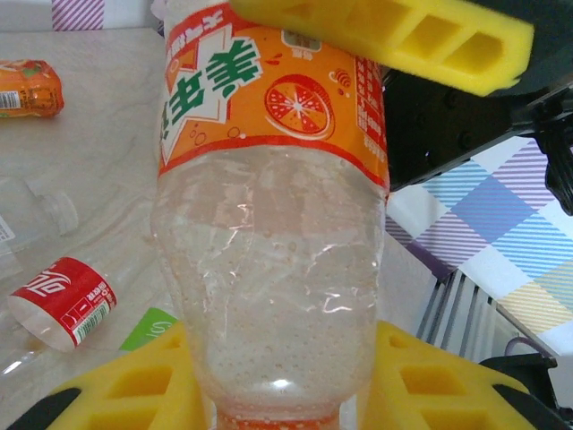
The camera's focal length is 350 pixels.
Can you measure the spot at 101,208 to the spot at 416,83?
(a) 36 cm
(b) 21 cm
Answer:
a
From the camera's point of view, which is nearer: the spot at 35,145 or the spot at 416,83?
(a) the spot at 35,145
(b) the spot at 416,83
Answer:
b
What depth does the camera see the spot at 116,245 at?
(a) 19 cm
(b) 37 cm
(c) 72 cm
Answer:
b
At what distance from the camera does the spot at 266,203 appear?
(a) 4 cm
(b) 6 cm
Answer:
b
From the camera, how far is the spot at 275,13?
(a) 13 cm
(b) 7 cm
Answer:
b
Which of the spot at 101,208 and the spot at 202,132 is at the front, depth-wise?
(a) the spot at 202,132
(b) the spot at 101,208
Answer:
a
